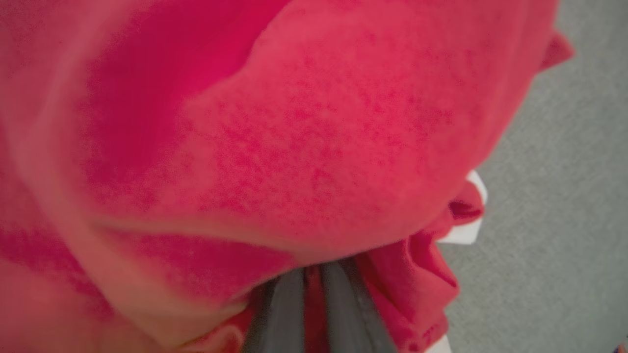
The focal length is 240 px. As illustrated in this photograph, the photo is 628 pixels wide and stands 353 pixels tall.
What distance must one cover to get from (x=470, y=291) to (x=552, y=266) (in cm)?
5.4

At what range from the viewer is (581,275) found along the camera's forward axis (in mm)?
124

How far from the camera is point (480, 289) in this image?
10.9 cm

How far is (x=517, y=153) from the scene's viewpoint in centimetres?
10.7

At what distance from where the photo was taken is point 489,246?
0.107m

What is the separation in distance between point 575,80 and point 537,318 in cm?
12.5

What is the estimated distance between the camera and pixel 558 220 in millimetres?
115

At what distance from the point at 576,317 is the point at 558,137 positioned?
0.107m

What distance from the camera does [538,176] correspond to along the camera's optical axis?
0.110 metres

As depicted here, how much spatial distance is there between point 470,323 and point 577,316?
0.081 metres

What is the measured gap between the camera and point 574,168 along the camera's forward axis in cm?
11.5

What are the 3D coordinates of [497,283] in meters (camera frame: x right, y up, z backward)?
(0.088, -0.046, -0.112)

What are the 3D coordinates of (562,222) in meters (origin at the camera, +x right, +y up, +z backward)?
(0.126, -0.018, -0.116)

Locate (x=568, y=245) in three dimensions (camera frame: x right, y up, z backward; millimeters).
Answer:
(133, -31, -119)

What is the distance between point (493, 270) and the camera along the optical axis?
0.361 ft

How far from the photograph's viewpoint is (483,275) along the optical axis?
0.355 ft
